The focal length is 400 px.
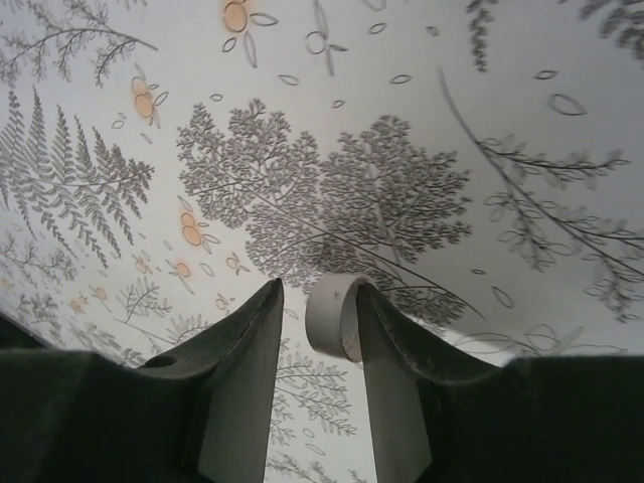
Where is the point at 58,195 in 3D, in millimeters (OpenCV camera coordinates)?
(-155, -26, 229)

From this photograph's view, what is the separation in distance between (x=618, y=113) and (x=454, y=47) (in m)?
0.043

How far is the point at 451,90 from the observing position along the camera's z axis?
0.109m

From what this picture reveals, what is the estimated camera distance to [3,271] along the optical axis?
313 millimetres

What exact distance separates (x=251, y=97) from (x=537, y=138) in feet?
0.307

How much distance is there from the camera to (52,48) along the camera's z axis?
0.590 ft

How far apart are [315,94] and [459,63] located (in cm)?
4.5

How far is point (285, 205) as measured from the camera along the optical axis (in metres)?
0.153

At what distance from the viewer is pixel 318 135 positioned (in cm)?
13.4

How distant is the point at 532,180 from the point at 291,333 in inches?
4.67

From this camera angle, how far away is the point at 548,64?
97mm

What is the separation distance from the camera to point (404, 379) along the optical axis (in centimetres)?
6.7

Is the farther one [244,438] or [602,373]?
[244,438]

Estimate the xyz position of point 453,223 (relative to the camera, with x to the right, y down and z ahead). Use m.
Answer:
(0.041, -0.005, 0.125)

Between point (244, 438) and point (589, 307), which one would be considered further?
point (589, 307)

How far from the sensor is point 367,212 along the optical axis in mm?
137

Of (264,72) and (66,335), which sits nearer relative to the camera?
(264,72)
